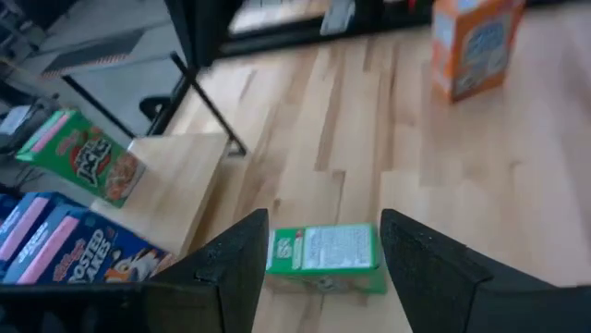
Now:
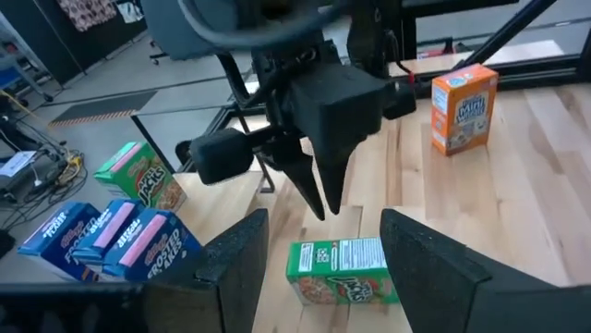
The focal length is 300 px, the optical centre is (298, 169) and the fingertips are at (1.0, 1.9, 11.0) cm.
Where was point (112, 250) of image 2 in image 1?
[13, 264]
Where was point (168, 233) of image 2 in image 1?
[86, 237]
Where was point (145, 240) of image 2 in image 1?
[50, 251]
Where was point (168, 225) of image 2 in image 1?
[83, 228]
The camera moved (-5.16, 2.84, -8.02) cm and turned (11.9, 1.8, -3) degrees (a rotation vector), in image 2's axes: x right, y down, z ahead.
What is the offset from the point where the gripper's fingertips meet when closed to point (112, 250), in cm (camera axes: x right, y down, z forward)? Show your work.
Match in image 1: (13, 264)
Lens distortion: small
Corrected for the turn = (13, 264) rotated by (-11.9, -1.8, 3) degrees = (-40, 325)
Parallax in x = -40 - 112 = -152 px
Pixels from centre = -40 - 298 = -338 px
Depth = (focal length · move right - pixels from centre · move ahead) / parallax = (300 · (-5.16) - (-338) · (-8.02)) / (-152) = (-1548 - 2710.76) / (-152) = -4258.76 / (-152) = 28.0 cm
Right of the camera ≈ -17.6 cm
Down from the camera ≈ 7.6 cm
Offset = (right, down, depth) - fingertips = (-17.6, 7.6, 28.0) - (1.0, 1.9, 11.0) = (-18.6, 5.7, 17.0) cm
Is that point where the fingertips would close? no
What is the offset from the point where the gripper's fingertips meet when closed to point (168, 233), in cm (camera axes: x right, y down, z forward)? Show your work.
Match in image 1: (86, 237)
Lens distortion: small
Corrected for the turn = (86, 237) rotated by (-11.9, -1.8, 3) degrees = (51, 296)
Parallax in x = 51 - 168 = -117 px
Pixels from centre = 51 - 298 = -247 px
Depth = (focal length · move right - pixels from centre · move ahead) / parallax = (300 · (-5.16) - (-247) · (-8.02)) / (-117) = (-1548 - 1980.94) / (-117) = -3528.94 / (-117) = 30.2 cm
Right of the camera = (x - centre x) · depth / focal length = (168 - 298) · 30.2 / 300 = -13.1 cm
Down from the camera = (y - centre y) · depth / focal length = (233 - 169) · 30.2 / 300 = 6.4 cm
Offset = (right, down, depth) - fingertips = (-13.1, 6.4, 30.2) - (1.0, 1.9, 11.0) = (-14.1, 4.5, 19.2) cm
Is that point where the fingertips would close? no
